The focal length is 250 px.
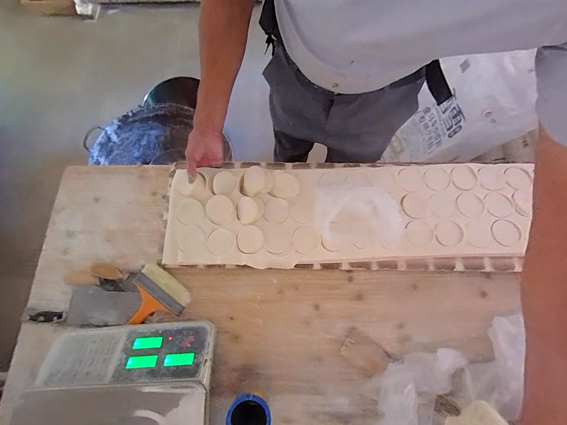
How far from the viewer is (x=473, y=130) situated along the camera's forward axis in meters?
0.960

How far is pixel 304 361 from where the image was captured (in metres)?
0.558

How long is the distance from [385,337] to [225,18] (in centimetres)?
72.1

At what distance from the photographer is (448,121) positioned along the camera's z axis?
3.421ft

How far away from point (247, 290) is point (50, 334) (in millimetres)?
469

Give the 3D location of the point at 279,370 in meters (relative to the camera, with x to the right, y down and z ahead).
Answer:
(-0.008, 0.347, 0.549)

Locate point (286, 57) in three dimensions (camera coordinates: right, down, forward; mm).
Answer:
(8, -346, 559)

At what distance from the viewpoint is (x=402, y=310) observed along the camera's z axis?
0.604 m

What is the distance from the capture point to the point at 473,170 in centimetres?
67.4

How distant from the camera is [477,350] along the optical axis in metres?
0.549

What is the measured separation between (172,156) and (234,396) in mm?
998

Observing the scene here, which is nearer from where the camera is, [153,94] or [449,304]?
[449,304]

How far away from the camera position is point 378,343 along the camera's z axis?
0.569 m

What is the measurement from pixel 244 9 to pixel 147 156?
0.918m

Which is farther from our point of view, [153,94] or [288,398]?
[153,94]

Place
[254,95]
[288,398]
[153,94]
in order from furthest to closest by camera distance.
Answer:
[254,95] > [153,94] > [288,398]

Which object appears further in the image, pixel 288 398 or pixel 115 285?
pixel 115 285

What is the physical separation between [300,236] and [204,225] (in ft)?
0.766

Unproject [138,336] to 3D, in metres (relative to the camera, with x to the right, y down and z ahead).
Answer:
(-0.310, 0.266, 0.540)

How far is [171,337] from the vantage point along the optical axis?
0.533 metres

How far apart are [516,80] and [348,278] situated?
882mm

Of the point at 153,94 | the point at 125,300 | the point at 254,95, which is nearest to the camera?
the point at 125,300

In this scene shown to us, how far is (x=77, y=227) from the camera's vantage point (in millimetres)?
673
